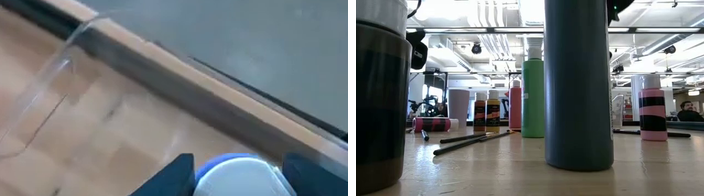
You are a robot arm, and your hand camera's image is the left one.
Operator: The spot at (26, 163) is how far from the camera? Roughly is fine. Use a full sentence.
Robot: The range from the camera to the spot at (26, 163) is 31 cm.
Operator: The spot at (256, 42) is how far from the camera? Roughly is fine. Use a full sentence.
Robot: The range from the camera to the spot at (256, 42) is 133 cm.
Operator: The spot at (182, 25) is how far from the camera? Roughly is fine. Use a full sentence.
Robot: The range from the camera to the spot at (182, 25) is 135 cm.
